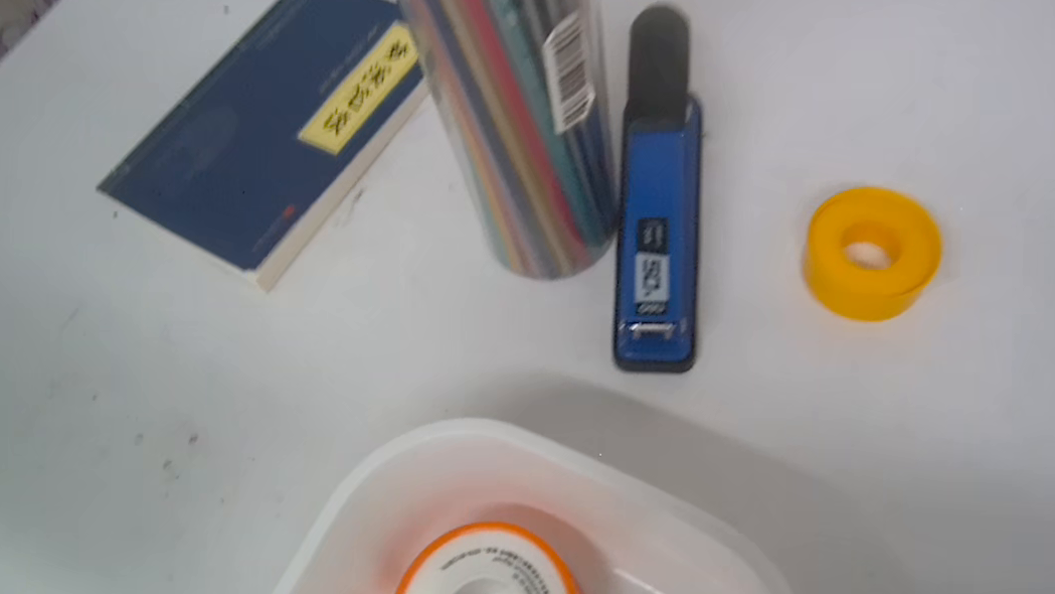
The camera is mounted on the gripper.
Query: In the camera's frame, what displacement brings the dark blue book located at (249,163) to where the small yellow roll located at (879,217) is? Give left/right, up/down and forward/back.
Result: right: 31.6 cm, down: 4.6 cm, back: 7.4 cm
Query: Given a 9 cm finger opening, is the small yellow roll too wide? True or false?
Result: false
